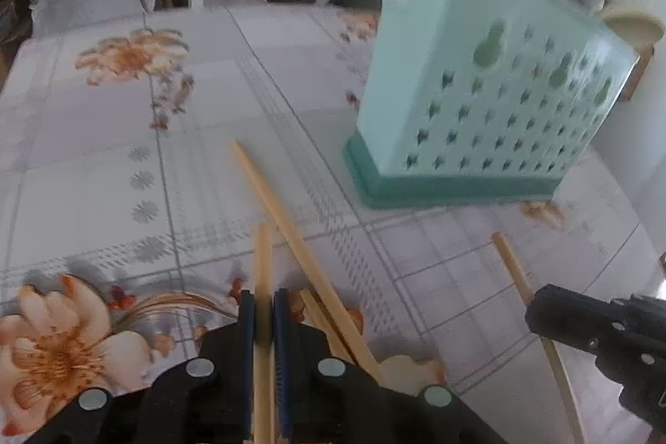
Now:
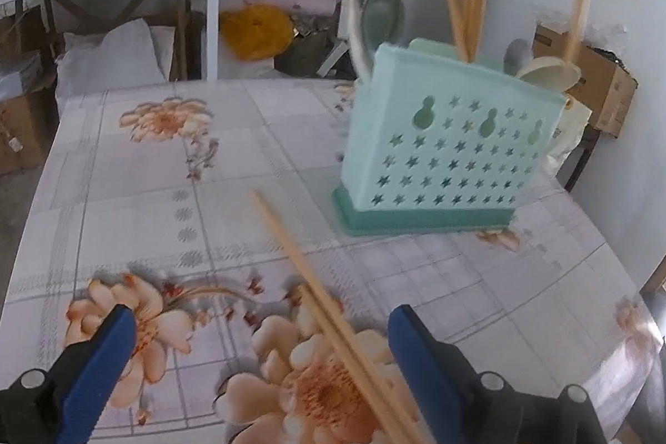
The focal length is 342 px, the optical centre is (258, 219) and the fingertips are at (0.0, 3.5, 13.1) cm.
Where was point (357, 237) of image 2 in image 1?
[379, 210]
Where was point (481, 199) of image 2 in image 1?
[533, 166]
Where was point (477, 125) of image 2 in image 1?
[548, 72]
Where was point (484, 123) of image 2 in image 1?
[556, 70]
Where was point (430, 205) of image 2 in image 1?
[476, 171]
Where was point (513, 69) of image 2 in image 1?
[586, 10]
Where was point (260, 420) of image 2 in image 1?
out of view
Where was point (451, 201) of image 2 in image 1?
[500, 166]
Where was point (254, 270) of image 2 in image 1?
[237, 265]
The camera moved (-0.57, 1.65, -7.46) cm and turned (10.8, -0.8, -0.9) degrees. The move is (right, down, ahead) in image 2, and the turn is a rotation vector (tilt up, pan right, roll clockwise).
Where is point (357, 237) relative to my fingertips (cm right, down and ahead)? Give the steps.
Same point in image 1: (379, 210)
Lens distortion: small
Corrected for the turn = (379, 210) rotated by (-10.8, 0.8, 0.9) degrees = (386, 277)
Parallax in y = 277 − 237 = 40 px
Pixels from centre = 277 − 219 = 58 px
Depth = (focal length × move down − pixels from centre × move ahead) ÷ parallax = (342 × 1.65 − 58 × (-7.46)) ÷ 40 = (564.3 − (-432.68)) ÷ 40 = 996.98 ÷ 40 = 24.9 cm
Right of the camera ≈ 7.4 cm
Down from the camera ≈ 1.3 cm
Offset = (right, down, depth) − fingertips = (7.4, 1.3, 24.9) − (0.0, 3.5, 13.1) = (7.4, -2.2, 11.8) cm
Between the fingers? no
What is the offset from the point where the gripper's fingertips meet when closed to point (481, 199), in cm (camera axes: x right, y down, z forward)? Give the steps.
Same point in image 1: (533, 166)
Lens distortion: too large to triangulate
Depth by eye ≈ 24.5 cm
Right of the camera ≈ 19.0 cm
Down from the camera ≈ -1.7 cm
Offset = (right, down, depth) − fingertips = (19.0, -1.7, 24.5) − (0.0, 3.5, 13.1) = (19.0, -5.2, 11.4) cm
Between the fingers? no
